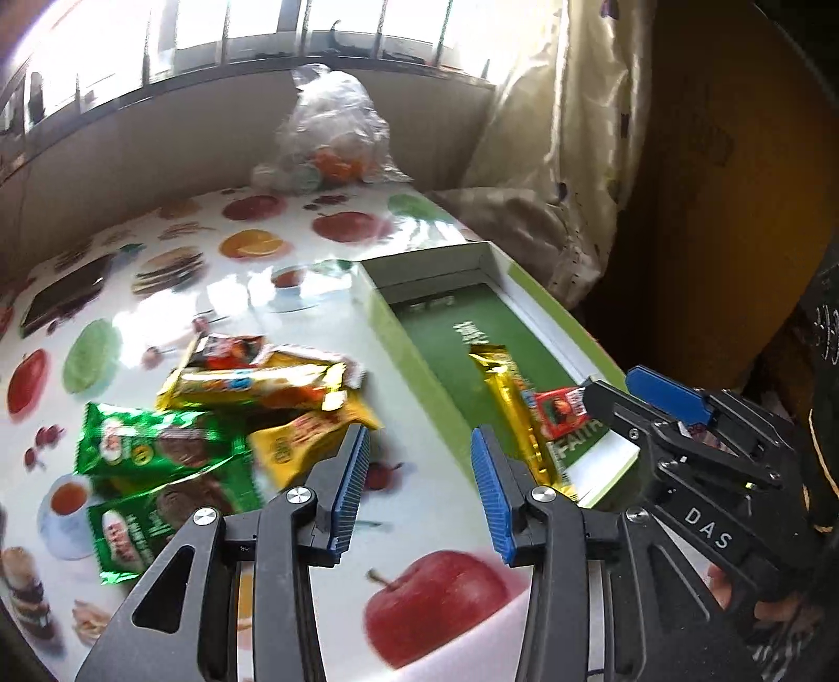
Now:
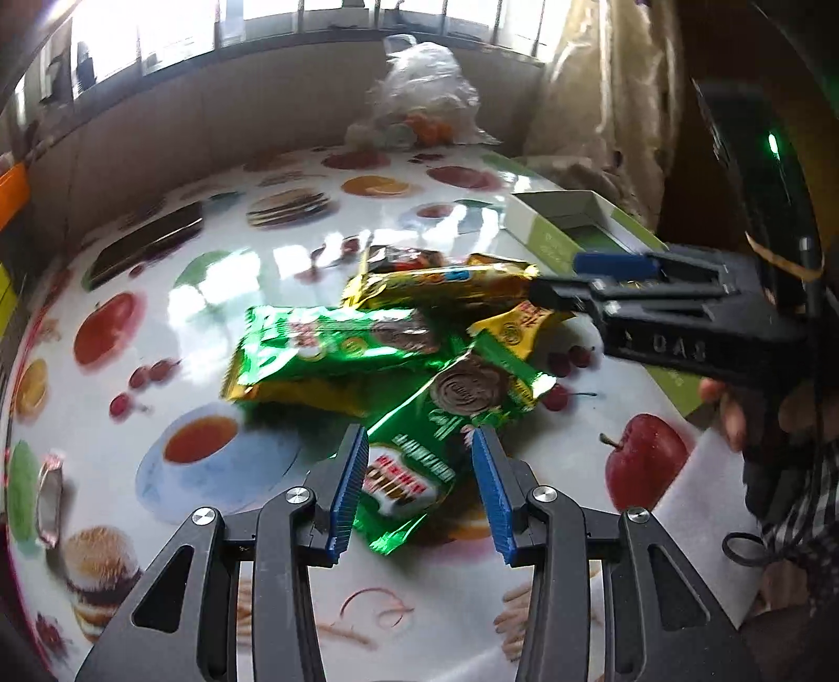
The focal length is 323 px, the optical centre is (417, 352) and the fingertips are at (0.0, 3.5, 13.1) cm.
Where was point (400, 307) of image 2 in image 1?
[197, 409]
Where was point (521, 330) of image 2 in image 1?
[291, 448]
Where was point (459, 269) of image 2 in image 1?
[243, 375]
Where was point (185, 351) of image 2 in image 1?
[67, 421]
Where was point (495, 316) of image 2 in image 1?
[272, 428]
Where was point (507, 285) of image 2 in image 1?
[286, 396]
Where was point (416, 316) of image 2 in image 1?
[200, 424]
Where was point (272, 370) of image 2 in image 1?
[92, 464]
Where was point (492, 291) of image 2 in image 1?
[270, 402]
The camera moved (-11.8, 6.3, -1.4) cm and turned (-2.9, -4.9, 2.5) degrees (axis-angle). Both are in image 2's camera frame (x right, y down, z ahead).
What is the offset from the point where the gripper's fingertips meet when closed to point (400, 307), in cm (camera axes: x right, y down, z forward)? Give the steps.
Same point in image 1: (197, 409)
Lens distortion: too large to triangulate
Depth ≈ 20.1 cm
Right of the camera = (x − centre x) × depth / focal length = (400 − 417) × 20.1 / 323 = -1.1 cm
Down from the camera = (y − centre y) × depth / focal length = (307 − 352) × 20.1 / 323 = -2.8 cm
From the fingertips = (right, down, depth) − fingertips = (-1.1, -2.8, 20.1) − (0.0, 3.5, 13.1) = (-1.1, -6.3, 7.0) cm
Between the fingers? no
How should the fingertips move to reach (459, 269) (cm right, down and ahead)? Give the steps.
Same point in image 1: (243, 375)
Lens distortion: too large to triangulate
Depth ≈ 20.2 cm
Right of the camera ≈ 2.7 cm
Down from the camera ≈ -5.4 cm
From the fingertips = (right, down, depth) − fingertips = (2.7, -5.4, 20.2) − (0.0, 3.5, 13.1) = (2.7, -8.9, 7.1) cm
Between the fingers? no
